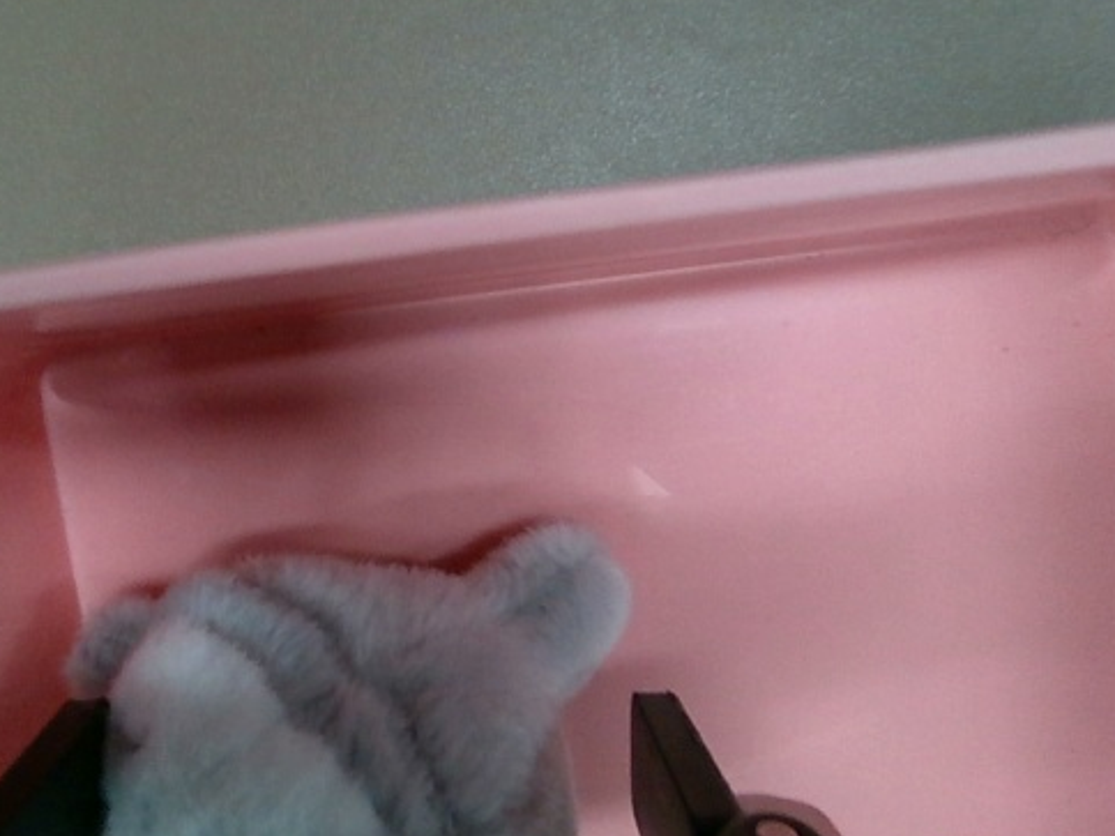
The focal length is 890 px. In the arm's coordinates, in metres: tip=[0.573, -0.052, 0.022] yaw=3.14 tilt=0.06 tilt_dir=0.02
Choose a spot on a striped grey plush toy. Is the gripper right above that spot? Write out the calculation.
Striped grey plush toy: pixel (344, 742)
Where the gripper would land: (372, 712)
Offset right in the picture ~ -0.003 m
Offset up in the picture ~ 0.002 m
Picture right, in the arm's axes = (cos(yaw), sin(yaw)) = (cos(3.14), sin(3.14)) = (-1.000, 0.002)
Picture up, in the arm's axes = (-sin(yaw), cos(yaw)) = (-0.002, -1.000)
Move = offset right * picture right + offset up * picture up = -0.003 * (-1.000, 0.002) + 0.002 * (-0.002, -1.000) = (0.003, -0.002) m
New position = tip + move = (0.573, -0.052) + (0.003, -0.002) = (0.576, -0.054) m
Distance to move = sqrt(0.003**2 + (-0.002)**2) = 0.004 m
Lined up (within 0.02 m)? 0.004 < 0.02, so yes
